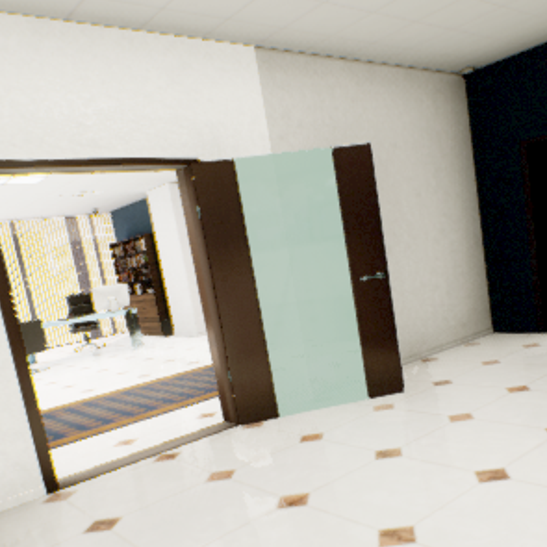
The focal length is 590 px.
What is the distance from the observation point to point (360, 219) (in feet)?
15.9

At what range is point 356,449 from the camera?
3674 mm

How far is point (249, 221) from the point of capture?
5.05 m

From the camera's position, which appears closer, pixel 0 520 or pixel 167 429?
pixel 0 520

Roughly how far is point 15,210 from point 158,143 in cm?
929

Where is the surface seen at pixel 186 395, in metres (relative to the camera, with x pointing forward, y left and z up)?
(6.32, 0.89, -1.33)

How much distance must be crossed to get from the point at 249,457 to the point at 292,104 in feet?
10.1

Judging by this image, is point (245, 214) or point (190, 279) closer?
point (245, 214)

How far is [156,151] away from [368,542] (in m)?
3.23

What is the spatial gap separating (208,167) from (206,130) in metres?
0.35

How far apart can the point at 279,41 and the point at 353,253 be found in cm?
184

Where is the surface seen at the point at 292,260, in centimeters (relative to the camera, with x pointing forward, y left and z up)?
(527, -19, 8)

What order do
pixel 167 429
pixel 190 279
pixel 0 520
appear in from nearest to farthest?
pixel 0 520 → pixel 167 429 → pixel 190 279

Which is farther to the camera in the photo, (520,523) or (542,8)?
(542,8)

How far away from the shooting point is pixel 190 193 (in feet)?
15.9

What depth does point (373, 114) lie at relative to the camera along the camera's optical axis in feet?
19.7

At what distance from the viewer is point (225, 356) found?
4805 millimetres

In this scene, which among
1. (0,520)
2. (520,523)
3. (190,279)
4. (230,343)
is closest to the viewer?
(520,523)

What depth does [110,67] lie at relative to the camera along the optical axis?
177 inches

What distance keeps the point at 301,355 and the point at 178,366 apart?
12.2 ft

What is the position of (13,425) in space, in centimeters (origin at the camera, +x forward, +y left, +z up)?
(389, 162, -99)

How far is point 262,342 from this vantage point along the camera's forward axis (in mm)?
4763

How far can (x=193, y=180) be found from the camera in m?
4.76
